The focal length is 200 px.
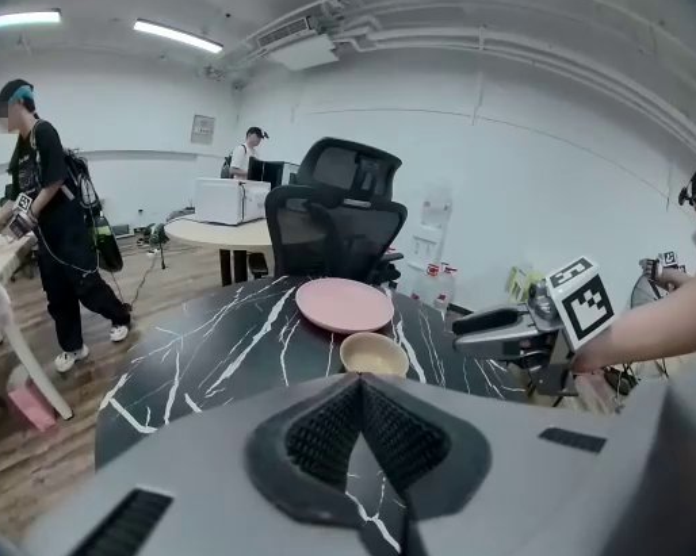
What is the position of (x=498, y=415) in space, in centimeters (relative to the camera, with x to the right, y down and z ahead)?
(5.1, 4.7, 5.2)

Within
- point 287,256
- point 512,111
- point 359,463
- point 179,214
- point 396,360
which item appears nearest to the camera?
point 359,463

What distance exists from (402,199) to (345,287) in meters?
1.925

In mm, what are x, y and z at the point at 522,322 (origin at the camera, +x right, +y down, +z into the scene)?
(209, 55, 198)

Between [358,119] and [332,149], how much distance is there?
2338 millimetres

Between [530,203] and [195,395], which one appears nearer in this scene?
[195,395]

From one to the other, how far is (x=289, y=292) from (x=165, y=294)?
180.0 centimetres

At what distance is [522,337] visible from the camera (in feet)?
0.578

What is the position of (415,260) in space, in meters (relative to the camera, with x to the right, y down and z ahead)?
(0.702, -0.185, 2.073)

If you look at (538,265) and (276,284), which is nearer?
(276,284)

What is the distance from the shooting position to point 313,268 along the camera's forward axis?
78.0 cm

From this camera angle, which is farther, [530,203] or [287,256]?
[530,203]

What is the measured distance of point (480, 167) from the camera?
5.582 ft

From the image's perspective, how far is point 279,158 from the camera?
2.958m

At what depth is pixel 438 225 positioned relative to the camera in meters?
1.952

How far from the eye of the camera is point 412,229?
6.805ft

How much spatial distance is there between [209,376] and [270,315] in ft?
0.641

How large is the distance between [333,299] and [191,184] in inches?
177.66

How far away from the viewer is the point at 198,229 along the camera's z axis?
90.7 centimetres

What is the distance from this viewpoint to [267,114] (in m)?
2.903

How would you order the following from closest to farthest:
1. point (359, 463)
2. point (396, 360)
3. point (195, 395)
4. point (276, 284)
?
point (359, 463)
point (195, 395)
point (396, 360)
point (276, 284)

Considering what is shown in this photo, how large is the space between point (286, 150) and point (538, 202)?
133.95 inches

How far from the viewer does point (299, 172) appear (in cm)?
57.7
